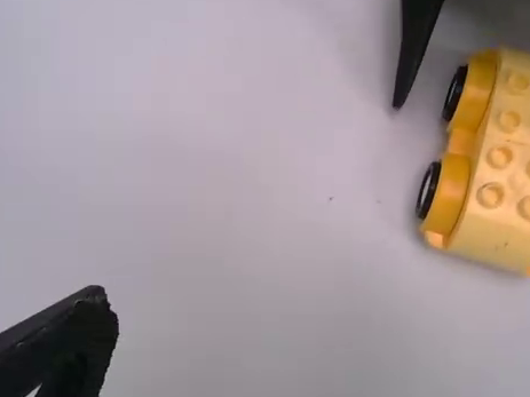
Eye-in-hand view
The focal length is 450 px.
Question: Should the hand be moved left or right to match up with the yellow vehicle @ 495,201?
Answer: right

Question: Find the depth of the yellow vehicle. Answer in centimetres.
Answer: about 17.3cm

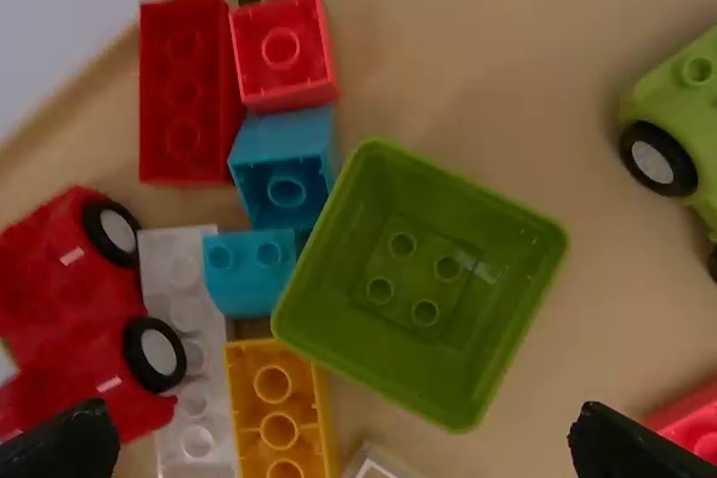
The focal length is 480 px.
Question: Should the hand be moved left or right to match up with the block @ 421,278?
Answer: right

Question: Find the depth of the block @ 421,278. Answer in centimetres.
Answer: about 15.9cm

